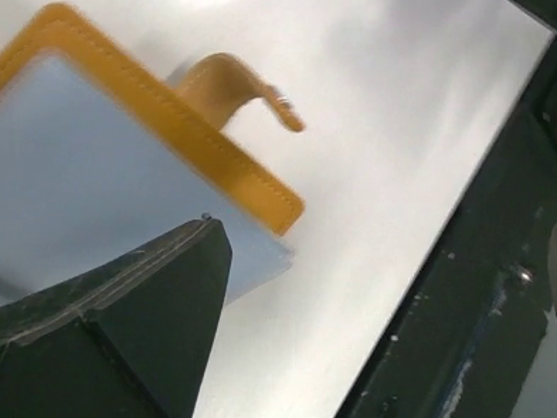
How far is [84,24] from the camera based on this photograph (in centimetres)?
17.5

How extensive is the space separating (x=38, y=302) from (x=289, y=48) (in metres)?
0.173

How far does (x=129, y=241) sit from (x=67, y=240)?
0.058ft

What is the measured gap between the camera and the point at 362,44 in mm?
275

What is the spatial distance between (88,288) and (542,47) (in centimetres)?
35.2

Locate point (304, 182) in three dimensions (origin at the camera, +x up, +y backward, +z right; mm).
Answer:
(11, -262, 12)

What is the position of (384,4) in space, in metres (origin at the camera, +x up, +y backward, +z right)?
(0.096, -0.280, 0.050)

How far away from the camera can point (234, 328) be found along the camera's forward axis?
249mm

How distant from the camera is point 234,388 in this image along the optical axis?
0.825 feet

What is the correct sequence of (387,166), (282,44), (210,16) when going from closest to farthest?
(210,16), (282,44), (387,166)

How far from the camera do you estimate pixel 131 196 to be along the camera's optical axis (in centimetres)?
20.2

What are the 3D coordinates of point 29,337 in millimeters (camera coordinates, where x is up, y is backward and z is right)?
(-16, -86, -30)

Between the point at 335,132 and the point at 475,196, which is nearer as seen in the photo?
the point at 335,132

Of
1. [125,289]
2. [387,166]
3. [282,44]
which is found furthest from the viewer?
[387,166]

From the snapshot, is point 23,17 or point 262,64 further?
point 262,64

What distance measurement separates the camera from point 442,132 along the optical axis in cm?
31.7

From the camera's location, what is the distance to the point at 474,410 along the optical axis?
0.351 meters

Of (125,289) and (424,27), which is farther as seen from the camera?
(424,27)

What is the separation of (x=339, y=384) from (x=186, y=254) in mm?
178

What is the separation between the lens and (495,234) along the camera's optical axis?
1.152ft

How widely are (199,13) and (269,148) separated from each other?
0.058 meters

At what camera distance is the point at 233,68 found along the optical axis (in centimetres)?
19.5

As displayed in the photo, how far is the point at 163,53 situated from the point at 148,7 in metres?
0.016
